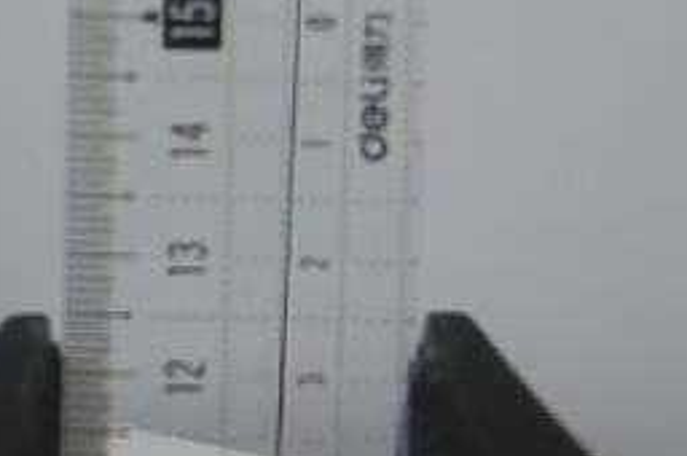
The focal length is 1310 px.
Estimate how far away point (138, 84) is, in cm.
10.2
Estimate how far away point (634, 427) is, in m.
0.879
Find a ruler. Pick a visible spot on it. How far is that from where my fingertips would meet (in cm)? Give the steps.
Where the fingertips would meet: at (229, 351), depth: about 12.1 cm
Ruler: at (245, 92), depth: about 10.3 cm
Forward = object depth - fingertip depth = 10.3 - 12.1 = -1.8 cm
Right of the fingertips: about 0.1 cm
Down from the fingertips: about -2.4 cm
Total distance = sqrt(forward^2 + right^2 + down^2) = sqrt((-1.8)^2 + 0.1^2 + (-2.4)^2) = 3.0 cm
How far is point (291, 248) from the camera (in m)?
0.105
